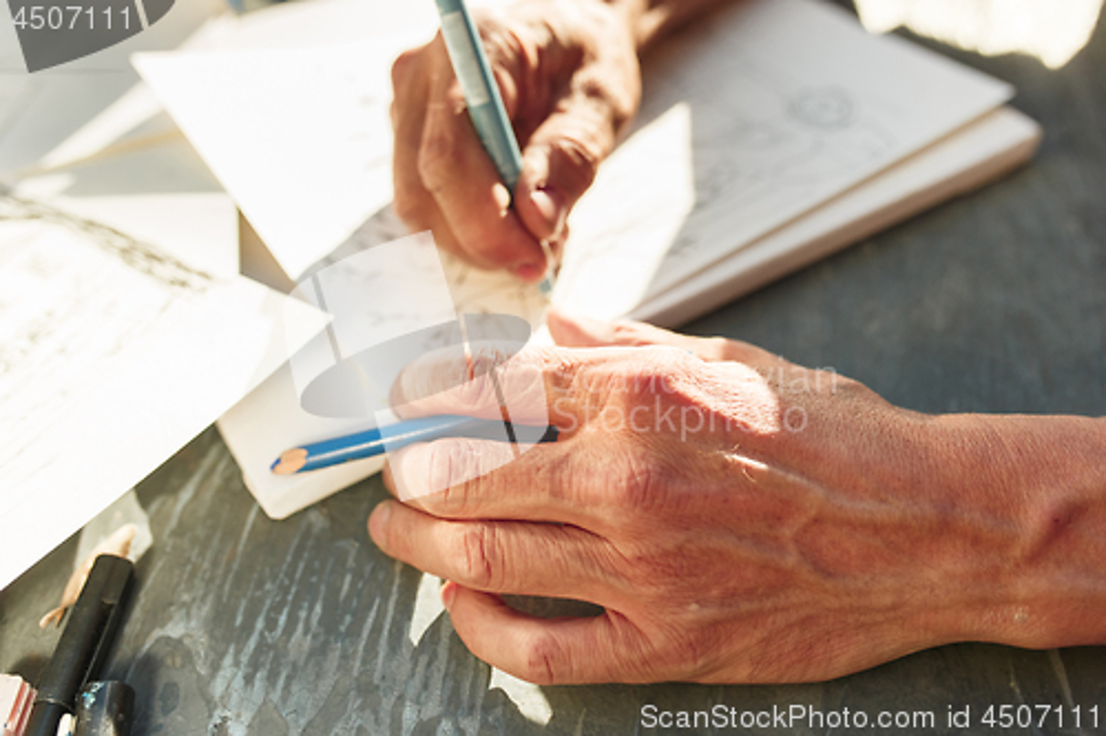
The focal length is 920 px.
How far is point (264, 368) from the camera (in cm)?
27.1
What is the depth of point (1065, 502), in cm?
22.8
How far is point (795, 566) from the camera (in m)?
0.23
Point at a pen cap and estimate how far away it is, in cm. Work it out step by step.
Pixel: (87, 633)
Edge pixels: (32, 732), (122, 558)
Size in pixels = √((122 - 32)² + (732 - 558)²) = 196 px
Actual size ≈ 5.0 cm
Distance = focal length × actual size / size in pixels = 920 × 5.0 / 196 = 23.5 cm
